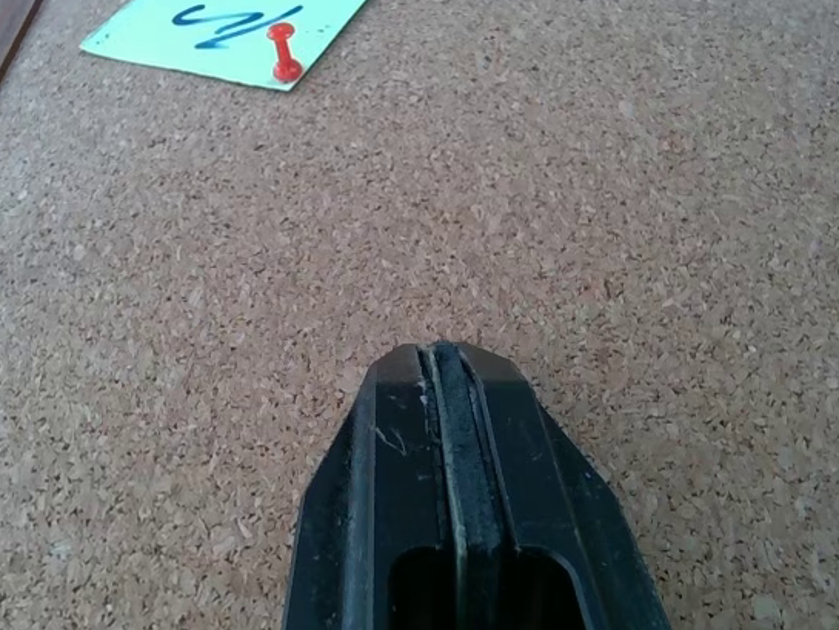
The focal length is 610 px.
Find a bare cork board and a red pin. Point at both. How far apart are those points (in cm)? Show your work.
Bare cork board: pixel (625, 176), depth ≈ 12.8 cm
Red pin: pixel (285, 53), depth ≈ 15.8 cm
Difference in the image plane ≈ 8.6 cm
Depth difference = 15.8 - 12.8 = 3.0 cm
Straight-line distance = sqrt(difference in the image plane^2 + depth difference^2) = sqrt(8.6^2 + 3.0^2) = 9.1 cm
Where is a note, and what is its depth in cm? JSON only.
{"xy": [227, 22], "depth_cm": 18.2}
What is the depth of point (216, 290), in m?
0.13
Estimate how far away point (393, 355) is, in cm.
9.5
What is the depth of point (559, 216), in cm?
12.5
